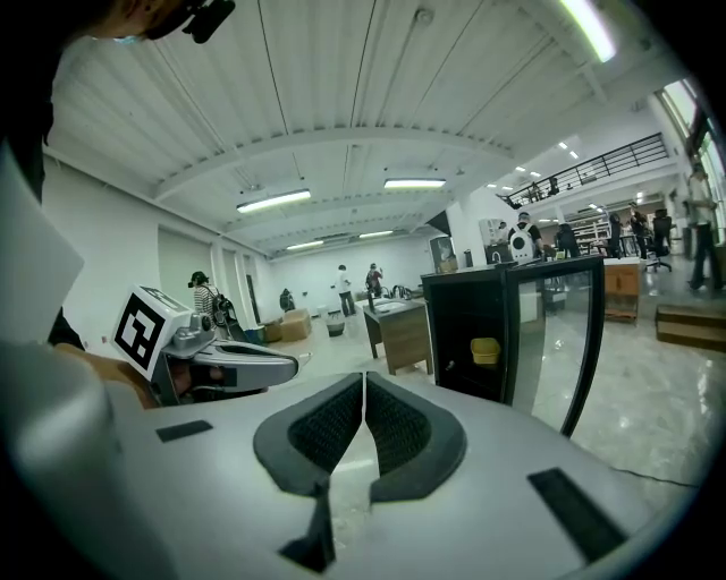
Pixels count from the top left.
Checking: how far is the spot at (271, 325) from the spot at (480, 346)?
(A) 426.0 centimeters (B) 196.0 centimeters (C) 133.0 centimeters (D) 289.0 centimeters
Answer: (A) 426.0 centimeters
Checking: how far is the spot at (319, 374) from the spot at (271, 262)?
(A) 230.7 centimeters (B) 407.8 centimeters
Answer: (B) 407.8 centimeters
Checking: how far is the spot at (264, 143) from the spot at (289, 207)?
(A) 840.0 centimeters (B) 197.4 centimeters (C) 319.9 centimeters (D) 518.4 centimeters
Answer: (B) 197.4 centimeters
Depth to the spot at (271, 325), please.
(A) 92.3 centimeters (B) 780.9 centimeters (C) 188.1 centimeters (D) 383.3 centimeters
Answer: (D) 383.3 centimeters
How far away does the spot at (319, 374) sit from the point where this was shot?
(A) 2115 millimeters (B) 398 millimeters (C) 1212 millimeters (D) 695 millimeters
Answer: (A) 2115 millimeters
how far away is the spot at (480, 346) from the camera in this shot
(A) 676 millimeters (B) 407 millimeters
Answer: (A) 676 millimeters
